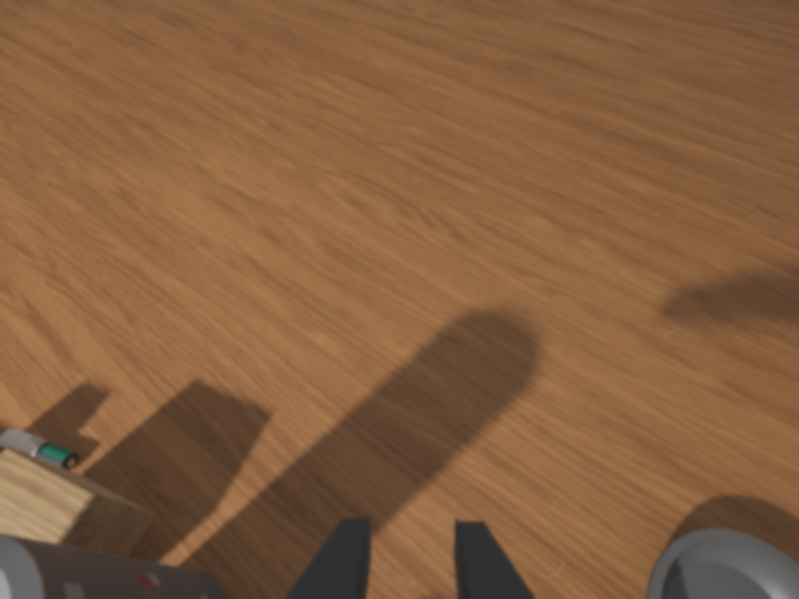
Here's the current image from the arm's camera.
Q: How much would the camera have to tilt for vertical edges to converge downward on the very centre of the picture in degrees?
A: about 34 deg
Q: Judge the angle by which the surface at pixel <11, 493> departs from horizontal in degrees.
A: about 0 deg
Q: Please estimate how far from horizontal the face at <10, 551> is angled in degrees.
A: about 47 deg
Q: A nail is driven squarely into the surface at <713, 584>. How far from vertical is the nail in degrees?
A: about 0 deg
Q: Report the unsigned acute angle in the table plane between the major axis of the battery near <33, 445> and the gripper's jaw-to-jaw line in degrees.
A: about 17 deg
